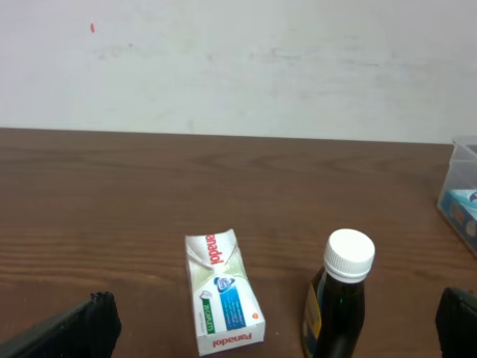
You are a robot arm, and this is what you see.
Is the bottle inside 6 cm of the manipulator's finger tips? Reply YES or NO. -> NO
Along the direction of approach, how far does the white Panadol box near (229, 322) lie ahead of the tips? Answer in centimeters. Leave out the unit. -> 10.8
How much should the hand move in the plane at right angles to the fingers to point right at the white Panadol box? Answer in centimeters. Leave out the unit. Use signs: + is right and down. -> [-2.9, +12.6]
